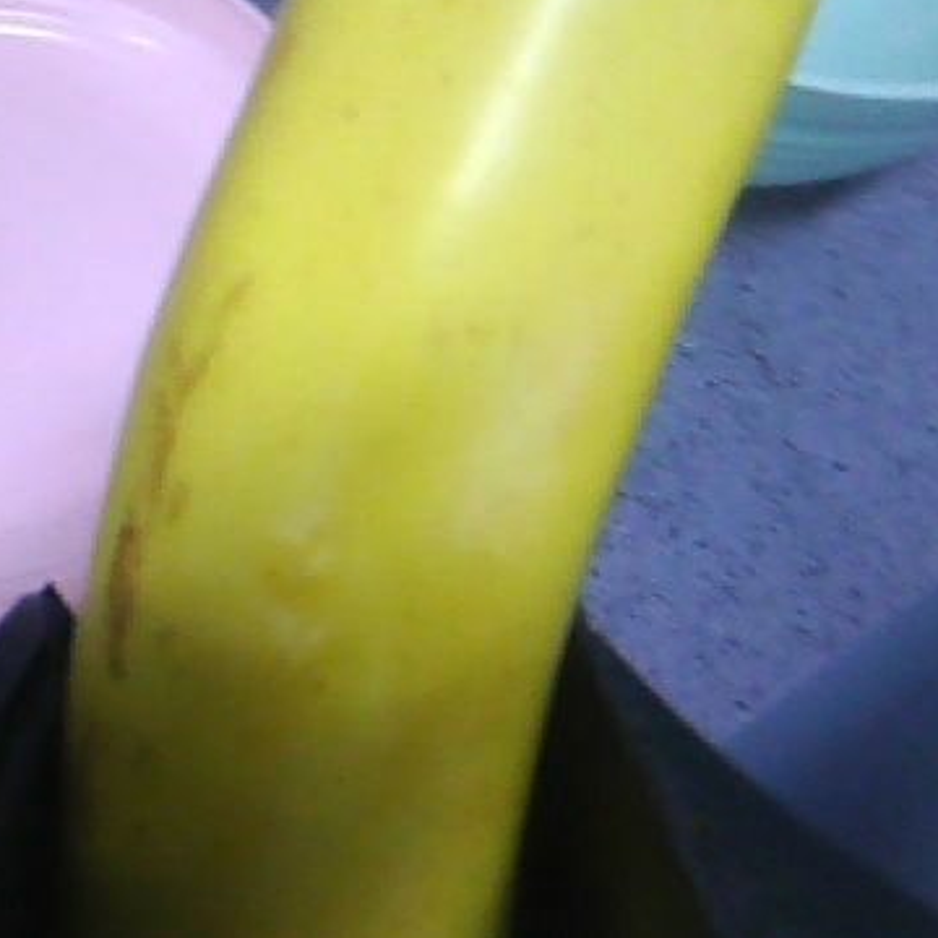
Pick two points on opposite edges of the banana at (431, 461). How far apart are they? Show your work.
Actual size: about 3.6 cm
Opposite edges: (143, 368), (604, 517)
Size in the image = sqrt((604 - 143)^2 + (517 - 368)^2) = 484 px
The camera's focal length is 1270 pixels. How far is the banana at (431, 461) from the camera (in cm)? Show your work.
Depth = focal length * actual size / size in the image = 1270 * 3.6 / 484 = 9.4 cm
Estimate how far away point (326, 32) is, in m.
0.091
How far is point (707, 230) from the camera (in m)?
0.094
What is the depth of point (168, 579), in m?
0.089
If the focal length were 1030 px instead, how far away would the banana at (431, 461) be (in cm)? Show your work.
Depth = focal length * actual size / size in the image = 1030 * 3.6 / 484 = 7.7 cm
